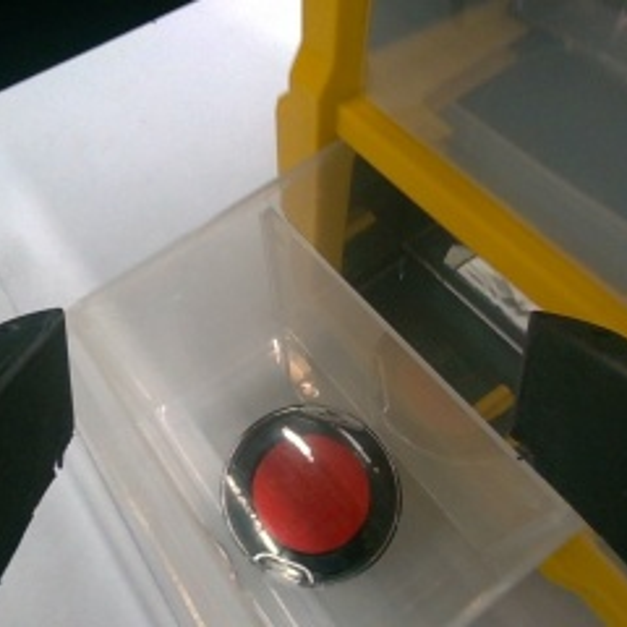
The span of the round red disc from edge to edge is 38 mm.
